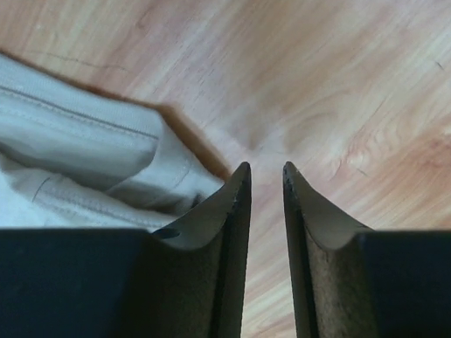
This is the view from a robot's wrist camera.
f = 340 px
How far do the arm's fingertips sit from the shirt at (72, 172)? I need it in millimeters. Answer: about 94 mm
